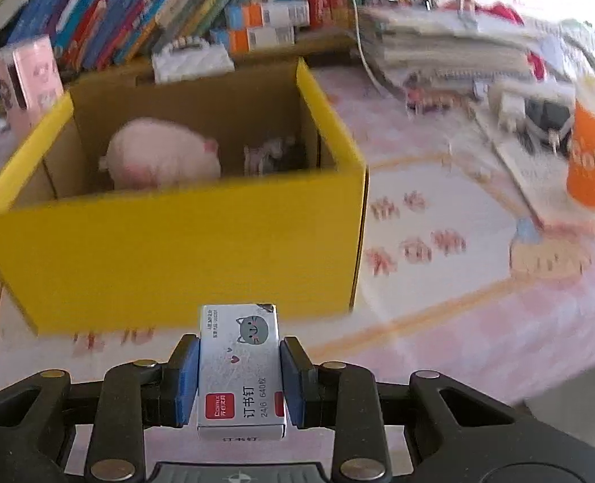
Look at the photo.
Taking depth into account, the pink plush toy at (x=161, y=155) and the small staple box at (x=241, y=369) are 277 mm apart.
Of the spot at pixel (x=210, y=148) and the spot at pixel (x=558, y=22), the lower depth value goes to the spot at pixel (x=210, y=148).
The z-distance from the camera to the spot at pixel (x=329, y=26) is 772 mm.
